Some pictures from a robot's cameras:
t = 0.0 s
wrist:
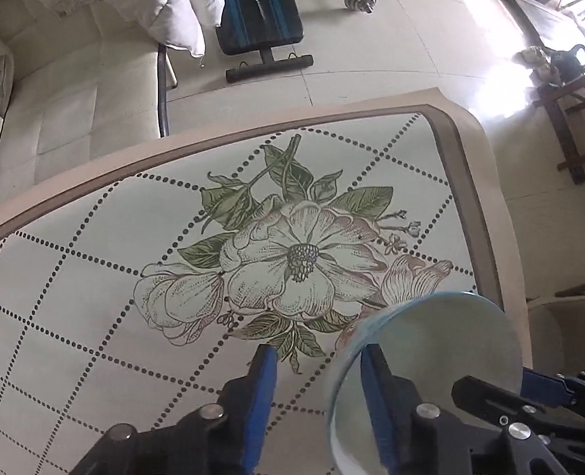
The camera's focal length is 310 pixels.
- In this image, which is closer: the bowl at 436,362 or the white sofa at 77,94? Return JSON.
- {"result": "bowl"}
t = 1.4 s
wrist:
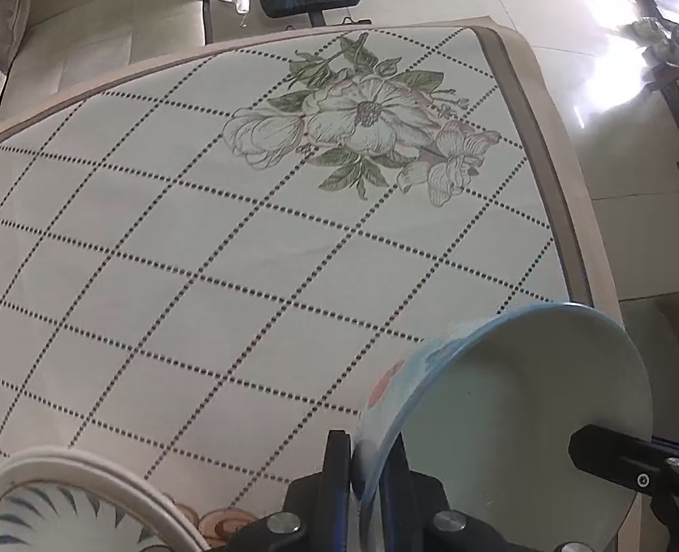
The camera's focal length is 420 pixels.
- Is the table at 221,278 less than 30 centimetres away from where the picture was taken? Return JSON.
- {"result": true}
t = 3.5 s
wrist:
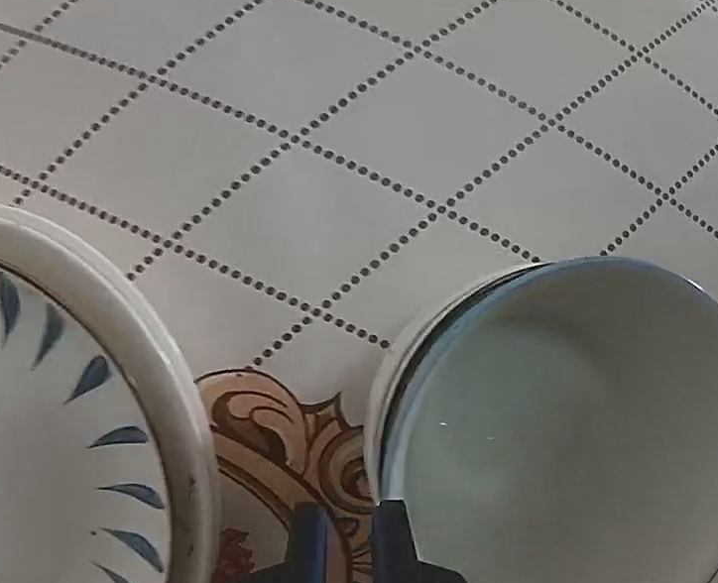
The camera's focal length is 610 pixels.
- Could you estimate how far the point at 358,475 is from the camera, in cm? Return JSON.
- {"result_cm": 23.4}
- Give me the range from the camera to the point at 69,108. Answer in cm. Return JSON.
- {"result_cm": 22.0}
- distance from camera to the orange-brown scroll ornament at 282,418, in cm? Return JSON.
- {"result_cm": 23.1}
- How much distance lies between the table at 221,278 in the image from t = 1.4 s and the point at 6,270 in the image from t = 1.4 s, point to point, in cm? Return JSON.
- {"result_cm": 17.6}
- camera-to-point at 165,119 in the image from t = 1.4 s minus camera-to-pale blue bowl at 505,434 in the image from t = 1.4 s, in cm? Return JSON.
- {"result_cm": 11.1}
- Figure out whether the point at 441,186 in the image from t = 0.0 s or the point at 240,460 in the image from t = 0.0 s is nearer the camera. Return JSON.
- {"result": "point at 240,460 in the image from t = 0.0 s"}
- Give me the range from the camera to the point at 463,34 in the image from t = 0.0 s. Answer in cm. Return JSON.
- {"result_cm": 115.5}
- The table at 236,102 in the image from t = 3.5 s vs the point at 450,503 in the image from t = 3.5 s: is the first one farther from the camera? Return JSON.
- {"result": true}
